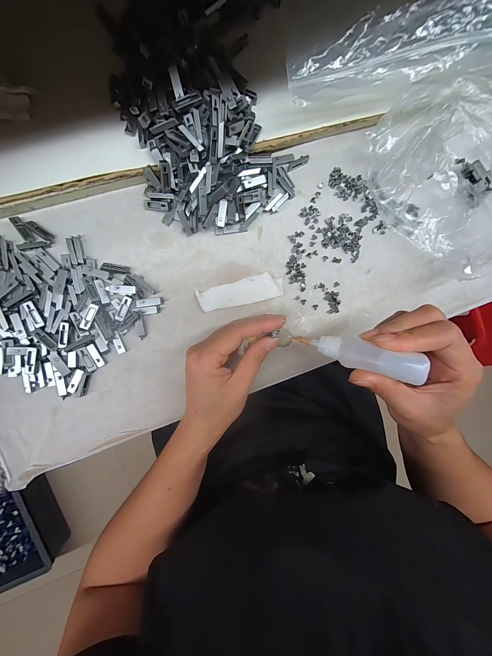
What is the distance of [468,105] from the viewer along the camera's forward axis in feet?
0.584

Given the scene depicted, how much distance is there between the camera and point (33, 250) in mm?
218

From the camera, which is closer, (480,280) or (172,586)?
(172,586)

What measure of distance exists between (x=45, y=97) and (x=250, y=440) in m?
0.390

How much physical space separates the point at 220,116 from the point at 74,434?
314 millimetres

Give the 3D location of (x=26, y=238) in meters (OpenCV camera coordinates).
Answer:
(-0.197, -0.080, 0.216)

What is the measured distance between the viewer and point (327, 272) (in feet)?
0.837

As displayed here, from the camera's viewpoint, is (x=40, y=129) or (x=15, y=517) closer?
(x=40, y=129)

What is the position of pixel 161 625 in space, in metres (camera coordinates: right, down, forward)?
(-0.055, 0.191, 0.154)

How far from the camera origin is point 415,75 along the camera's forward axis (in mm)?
191

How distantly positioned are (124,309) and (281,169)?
0.685 feet

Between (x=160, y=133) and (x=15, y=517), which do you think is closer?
(x=160, y=133)

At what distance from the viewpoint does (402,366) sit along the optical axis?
148 mm

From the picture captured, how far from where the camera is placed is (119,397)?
236mm

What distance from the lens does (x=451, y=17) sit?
6.80 inches

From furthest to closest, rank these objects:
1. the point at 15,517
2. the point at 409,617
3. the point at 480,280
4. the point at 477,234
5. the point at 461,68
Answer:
1. the point at 15,517
2. the point at 480,280
3. the point at 477,234
4. the point at 461,68
5. the point at 409,617

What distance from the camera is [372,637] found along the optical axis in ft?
0.446

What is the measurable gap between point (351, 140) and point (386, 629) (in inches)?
15.32

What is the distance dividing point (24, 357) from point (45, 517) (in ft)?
3.439

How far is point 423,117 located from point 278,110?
0.417ft

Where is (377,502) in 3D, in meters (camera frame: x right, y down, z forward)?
(0.111, 0.146, 0.201)

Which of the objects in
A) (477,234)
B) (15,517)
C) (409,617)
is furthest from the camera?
(15,517)

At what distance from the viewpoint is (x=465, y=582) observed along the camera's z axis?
149mm
